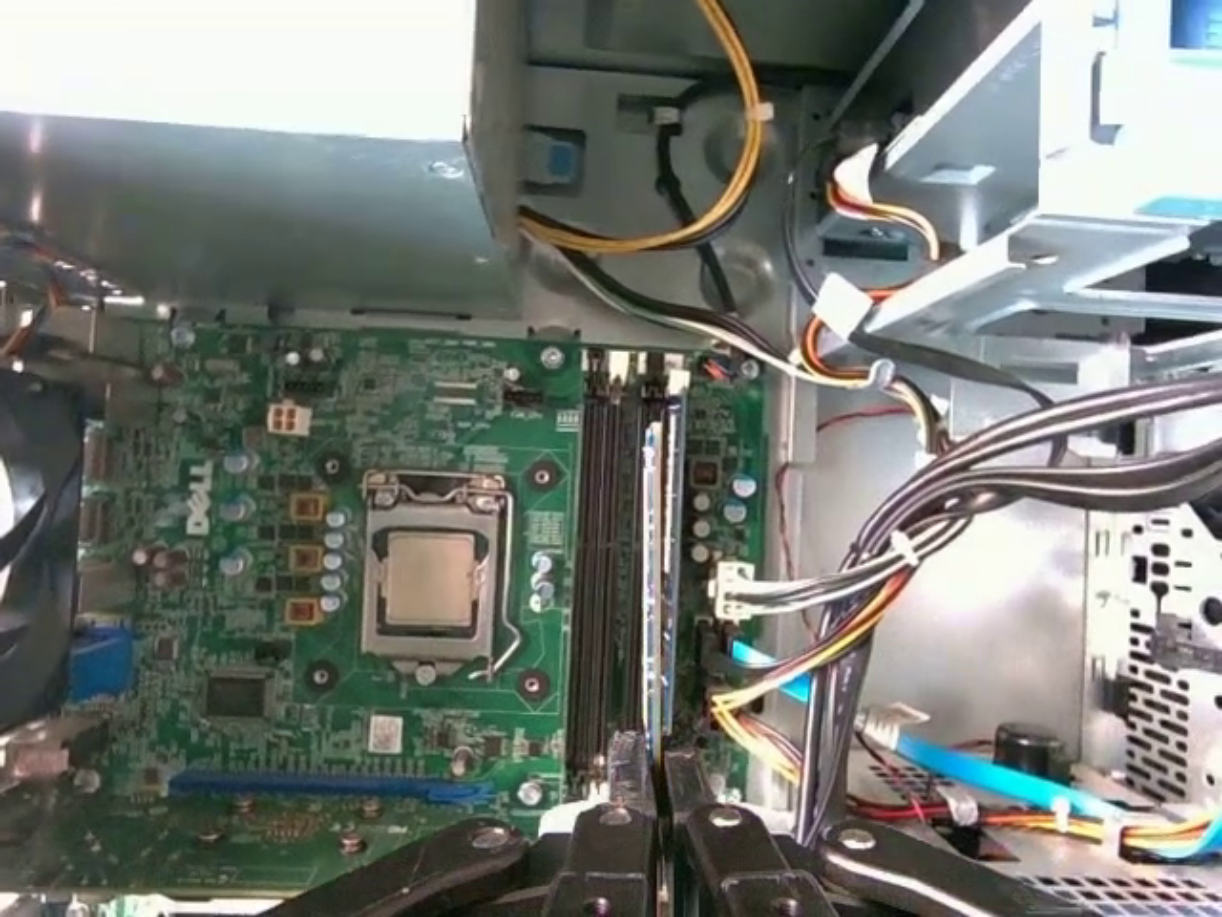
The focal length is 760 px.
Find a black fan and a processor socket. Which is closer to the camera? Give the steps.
Black fan: pixel (41, 411), depth ~ 20.3 cm
Processor socket: pixel (440, 539), depth ~ 26.7 cm
Depths: 20.3 < 26.7
Closer to the camera: black fan
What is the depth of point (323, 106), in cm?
13.4
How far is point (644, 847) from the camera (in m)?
0.098
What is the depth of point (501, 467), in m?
0.275
